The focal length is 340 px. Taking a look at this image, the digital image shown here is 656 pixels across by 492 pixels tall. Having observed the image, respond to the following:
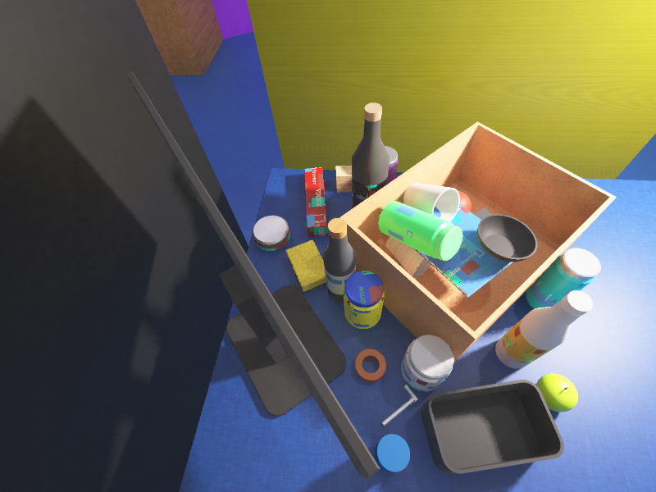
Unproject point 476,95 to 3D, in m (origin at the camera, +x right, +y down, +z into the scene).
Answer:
(0.377, -0.381, 0.864)

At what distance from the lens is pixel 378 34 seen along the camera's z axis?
2.528 ft

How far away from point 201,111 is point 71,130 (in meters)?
1.858

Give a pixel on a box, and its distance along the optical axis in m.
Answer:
(315, 202), 0.826 m

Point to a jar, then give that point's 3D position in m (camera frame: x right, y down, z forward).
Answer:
(421, 230), at (0.163, -0.026, 0.595)

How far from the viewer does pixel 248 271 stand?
25.9cm

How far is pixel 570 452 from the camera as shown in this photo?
1.803ft

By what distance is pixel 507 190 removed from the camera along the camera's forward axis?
30.96 inches

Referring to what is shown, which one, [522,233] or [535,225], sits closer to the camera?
[522,233]

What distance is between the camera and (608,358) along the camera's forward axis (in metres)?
0.624

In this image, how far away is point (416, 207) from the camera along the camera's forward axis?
688 mm

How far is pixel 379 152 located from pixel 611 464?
2.094ft

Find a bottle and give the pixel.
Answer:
(541, 330)

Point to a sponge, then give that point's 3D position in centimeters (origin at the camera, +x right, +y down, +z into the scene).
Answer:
(307, 266), at (-4.3, 4.3, 73.6)

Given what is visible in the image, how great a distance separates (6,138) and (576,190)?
917 millimetres

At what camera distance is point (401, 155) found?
1.050 m

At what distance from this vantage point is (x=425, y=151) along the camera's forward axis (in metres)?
1.027

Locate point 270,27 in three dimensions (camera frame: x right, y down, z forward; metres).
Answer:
(-0.133, -0.502, 0.783)

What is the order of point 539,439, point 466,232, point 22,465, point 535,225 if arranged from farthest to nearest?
point 535,225
point 466,232
point 539,439
point 22,465

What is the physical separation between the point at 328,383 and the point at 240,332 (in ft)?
0.662

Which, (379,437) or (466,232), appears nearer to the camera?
(379,437)
